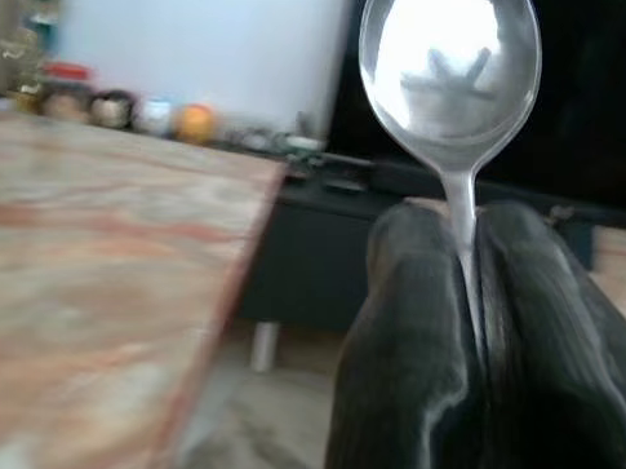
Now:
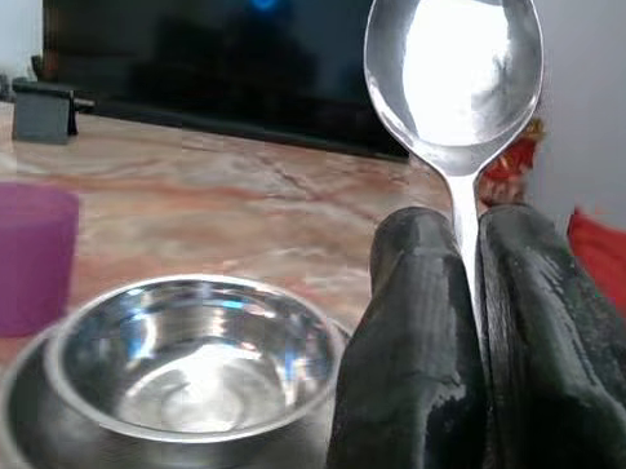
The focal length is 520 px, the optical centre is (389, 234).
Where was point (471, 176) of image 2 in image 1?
moved
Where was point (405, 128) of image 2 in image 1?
moved
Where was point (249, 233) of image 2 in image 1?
[178, 295]
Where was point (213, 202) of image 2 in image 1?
[155, 244]
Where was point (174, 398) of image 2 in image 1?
out of view
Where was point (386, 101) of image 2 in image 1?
moved
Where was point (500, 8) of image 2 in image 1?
moved
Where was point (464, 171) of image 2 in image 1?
moved
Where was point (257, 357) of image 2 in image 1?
out of view
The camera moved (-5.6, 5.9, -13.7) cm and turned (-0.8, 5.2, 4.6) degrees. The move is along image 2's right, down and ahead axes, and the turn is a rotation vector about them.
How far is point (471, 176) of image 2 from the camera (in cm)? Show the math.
Same point in image 1: it moved, so can't triangulate
Depth ≈ 11.5 cm
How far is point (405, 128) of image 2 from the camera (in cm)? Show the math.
Same point in image 1: it moved, so can't triangulate
Depth ≈ 12.2 cm
